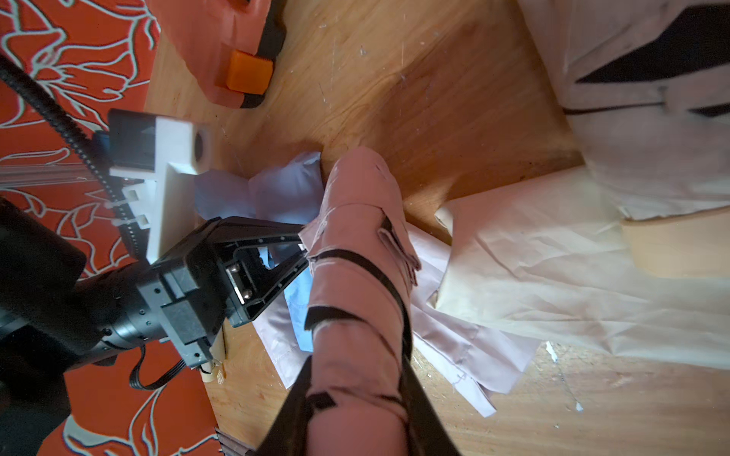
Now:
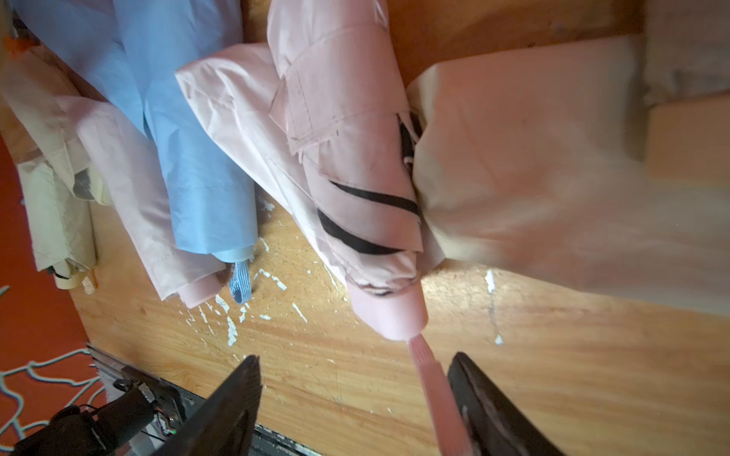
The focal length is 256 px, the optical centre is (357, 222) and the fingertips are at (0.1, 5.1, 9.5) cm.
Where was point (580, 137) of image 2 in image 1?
[574, 236]
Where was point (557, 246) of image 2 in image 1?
[584, 319]
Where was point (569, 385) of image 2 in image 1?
[667, 452]
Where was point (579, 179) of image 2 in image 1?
[583, 265]
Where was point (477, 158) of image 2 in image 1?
[496, 263]
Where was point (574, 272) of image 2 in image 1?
[605, 338]
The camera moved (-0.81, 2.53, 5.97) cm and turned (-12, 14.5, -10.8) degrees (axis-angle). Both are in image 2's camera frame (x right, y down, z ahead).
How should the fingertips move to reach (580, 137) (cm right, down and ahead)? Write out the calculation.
In image 1: (574, 236)
Lens distortion: small
Without the rotation = (574, 236) rotated by (12, -14.5, 10.8) degrees = (480, 213)
Disparity in x = 480 - 580 = -100 px
Pixels from centre = 480 - 357 = 123 px
Depth = (focal length × move right - pixels from centre × move ahead) / disparity = (256 × (-0.81) - 123 × 5.97) / (-100) = (-207.36 - 734.31) / (-100) = -941.67 / (-100) = 9.4 cm
Right of the camera ≈ 8.2 cm
Down from the camera ≈ -2.9 cm
From the fingertips = (right, down, depth) - fingertips = (8.2, -2.9, 9.4) - (0.1, 5.1, 9.5) = (8.1, -8.0, -0.1) cm
Between the fingers? no
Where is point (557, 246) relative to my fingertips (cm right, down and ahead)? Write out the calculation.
In image 1: (584, 319)
Lens distortion: small
Without the rotation = (584, 319) rotated by (12, -14.5, 10.8) degrees = (467, 278)
Disparity in x = 467 - 557 = -90 px
Pixels from centre = 467 - 357 = 110 px
Depth = (focal length × move right - pixels from centre × move ahead) / disparity = (256 × (-0.81) - 110 × 5.97) / (-90) = (-207.36 - 656.7) / (-90) = -864.06 / (-90) = 9.6 cm
Right of the camera = (x - centre x) × depth / focal length = (557 - 357) × 9.6 / 256 = 7.5 cm
Down from the camera = (y - centre y) × depth / focal length = (246 - 222) × 9.6 / 256 = 0.9 cm
From the fingertips = (right, down, depth) - fingertips = (7.5, 0.9, 9.6) - (0.1, 5.1, 9.5) = (7.4, -4.2, 0.1) cm
Between the fingers? no
